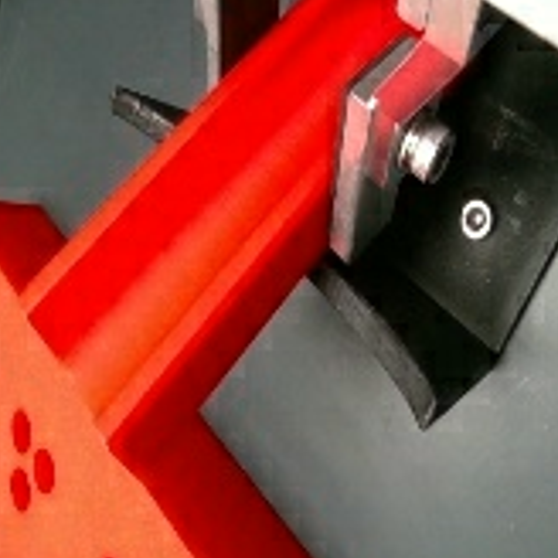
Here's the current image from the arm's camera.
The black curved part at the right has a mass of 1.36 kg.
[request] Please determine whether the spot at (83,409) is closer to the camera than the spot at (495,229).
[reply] no
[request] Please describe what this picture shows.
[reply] The picture shows a close view of a red and orange structure with a long grooved bar, a metallic bracket with a bolt, and a black curved part, all against a grey surface.
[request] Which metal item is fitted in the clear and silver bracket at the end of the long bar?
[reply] A bolt or screw
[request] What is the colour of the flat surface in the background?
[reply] The flat surface in the background is grey.
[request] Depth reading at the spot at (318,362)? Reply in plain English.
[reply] It's 0.214 m away.
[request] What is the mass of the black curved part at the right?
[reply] 1.36 kg
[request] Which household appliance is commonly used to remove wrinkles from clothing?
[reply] An iron
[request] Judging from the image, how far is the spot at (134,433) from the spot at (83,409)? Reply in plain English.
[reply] 0.113 m or so.
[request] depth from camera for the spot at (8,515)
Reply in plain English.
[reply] The spot at (8,515) sits about 0.244 m away.
